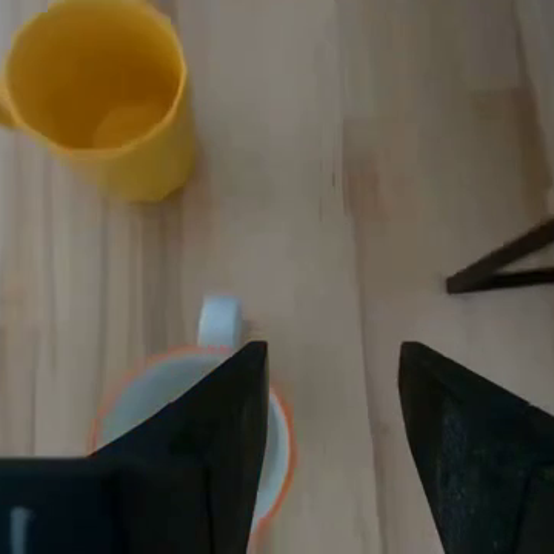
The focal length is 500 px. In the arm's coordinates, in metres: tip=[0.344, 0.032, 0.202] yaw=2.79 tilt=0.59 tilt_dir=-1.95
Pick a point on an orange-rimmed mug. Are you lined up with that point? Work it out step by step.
Orange-rimmed mug: at (179, 368)
Where the gripper would land: (309, 394)
Gap right in the picture ≈ -0.059 m
Gap up in the picture ≈ 0.008 m
Picture right, in the arm's axes = (cos(yaw), sin(yaw)) = (cos(2.79), sin(2.79)) = (-0.939, 0.344)
Picture up, in the arm's axes = (-sin(yaw), cos(yaw)) = (-0.344, -0.939)
Move = gap right · picture right + gap up · picture up = -0.059 · (-0.939, 0.344) + 0.008 · (-0.344, -0.939) = (0.053, -0.028) m
Goal = tip + move = (0.344, 0.032) + (0.053, -0.028) = (0.397, 0.004) m
Distance to move = √(0.053² + (-0.028)²) = 0.060 m
Lined up (within 0.02 m)? 0.060 ≥ 0.02, so no
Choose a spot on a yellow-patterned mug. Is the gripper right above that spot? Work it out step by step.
Yellow-patterned mug: at (90, 86)
Where the gripper would land: (309, 394)
Gap right in the picture ≈ -0.133 m
Gap up in the picture ≈ 0.180 m
Picture right, in the arm's axes = (cos(yaw), sin(yaw)) = (cos(2.79), sin(2.79)) = (-0.939, 0.344)
Picture up, in the arm's axes = (-sin(yaw), cos(yaw)) = (-0.344, -0.939)
Move = gap right · picture right + gap up · picture up = -0.133 · (-0.939, 0.344) + 0.180 · (-0.344, -0.939) = (0.063, -0.215) m
Goal = tip + move = (0.344, 0.032) + (0.063, -0.215) = (0.407, -0.183) m
Distance to move = √(0.063² + (-0.215)²) = 0.224 m
Lined up (within 0.02 m)? 0.224 ≥ 0.02, so no
